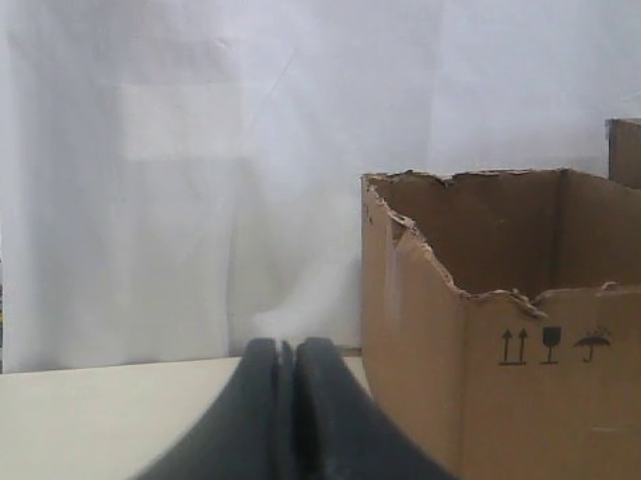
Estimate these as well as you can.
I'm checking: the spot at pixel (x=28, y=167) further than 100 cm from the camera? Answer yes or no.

No

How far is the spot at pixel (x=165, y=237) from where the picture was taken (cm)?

65.2 cm, roughly.

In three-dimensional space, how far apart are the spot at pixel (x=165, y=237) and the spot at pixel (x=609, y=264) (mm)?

Roughly 411 mm.

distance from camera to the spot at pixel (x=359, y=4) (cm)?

Estimated at 60.4 cm.

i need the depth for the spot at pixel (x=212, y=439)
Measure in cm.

About 8.0 cm.

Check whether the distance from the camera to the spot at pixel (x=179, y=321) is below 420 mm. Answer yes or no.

No

